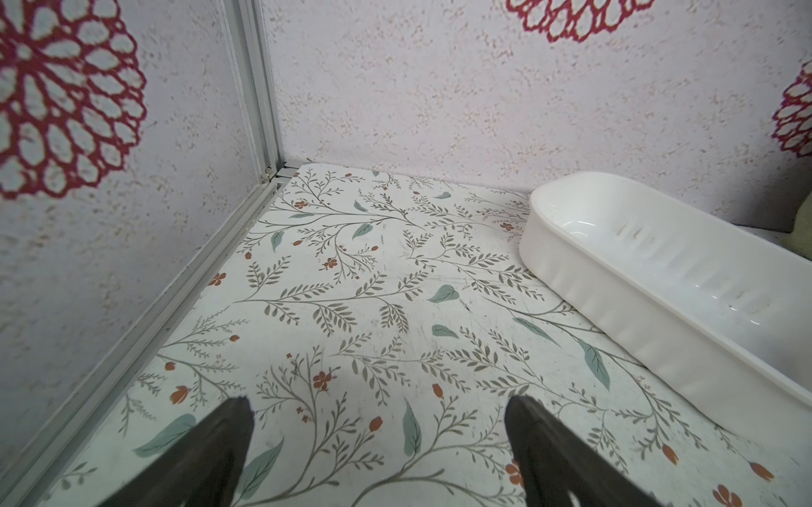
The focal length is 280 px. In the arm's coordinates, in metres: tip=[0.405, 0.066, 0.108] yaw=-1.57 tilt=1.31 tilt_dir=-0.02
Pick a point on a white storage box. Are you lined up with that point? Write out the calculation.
White storage box: pixel (692, 291)
Going straight down, the gripper lands at: (376, 485)
Error right in the picture ≈ 0.322 m
Error up in the picture ≈ 0.155 m
Picture right, in the arm's axes = (cos(yaw), sin(yaw)) = (cos(-1.57), sin(-1.57)) = (0.001, -1.000)
Picture up, in the arm's axes = (-sin(yaw), cos(yaw)) = (1.000, 0.001)
Move = error right × picture right + error up × picture up = 0.322 × (0.001, -1.000) + 0.155 × (1.000, 0.001) = (0.155, -0.322) m
New position = tip + move = (0.405, 0.066) + (0.155, -0.322) = (0.560, -0.256) m
Distance to move = √(0.155² + (-0.322)²) = 0.357 m
Lined up (within 0.02 m)? 0.357 ≥ 0.02, so no
